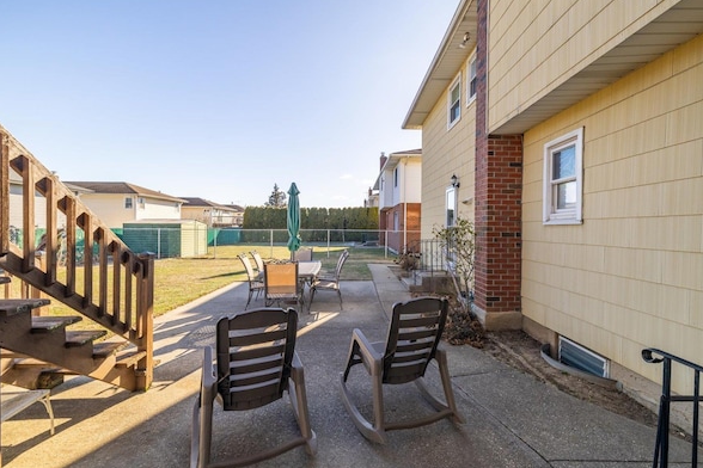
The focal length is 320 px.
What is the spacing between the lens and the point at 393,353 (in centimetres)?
265

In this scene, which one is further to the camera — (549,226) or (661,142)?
(549,226)

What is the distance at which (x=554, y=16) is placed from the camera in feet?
11.5

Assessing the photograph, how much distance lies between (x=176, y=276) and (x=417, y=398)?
10.2 metres

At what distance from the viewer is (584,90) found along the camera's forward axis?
3.57 metres

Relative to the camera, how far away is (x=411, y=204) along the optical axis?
16806mm

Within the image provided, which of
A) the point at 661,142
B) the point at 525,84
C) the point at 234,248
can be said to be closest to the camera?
the point at 661,142

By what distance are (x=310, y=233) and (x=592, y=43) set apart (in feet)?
93.4

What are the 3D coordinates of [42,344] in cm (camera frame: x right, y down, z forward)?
(-218, 78, 236)

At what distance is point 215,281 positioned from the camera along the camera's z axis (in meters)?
10.00

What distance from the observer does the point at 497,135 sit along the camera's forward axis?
520cm

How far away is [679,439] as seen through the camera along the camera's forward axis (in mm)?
2488

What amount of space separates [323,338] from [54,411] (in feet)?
9.79

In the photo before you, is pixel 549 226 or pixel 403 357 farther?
pixel 549 226

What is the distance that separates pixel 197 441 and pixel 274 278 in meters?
3.89

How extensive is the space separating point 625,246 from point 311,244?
87.2 feet

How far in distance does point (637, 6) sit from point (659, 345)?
9.33ft

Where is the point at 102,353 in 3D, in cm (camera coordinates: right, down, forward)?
(-217, 105, 290)

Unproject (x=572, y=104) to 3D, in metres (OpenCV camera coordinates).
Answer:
(2.76, -1.62, 3.98)

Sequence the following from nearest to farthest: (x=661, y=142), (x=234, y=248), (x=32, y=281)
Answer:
(x=32, y=281)
(x=661, y=142)
(x=234, y=248)

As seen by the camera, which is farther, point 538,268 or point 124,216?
point 124,216

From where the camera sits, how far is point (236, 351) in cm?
226

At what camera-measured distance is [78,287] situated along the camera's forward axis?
28.0 feet
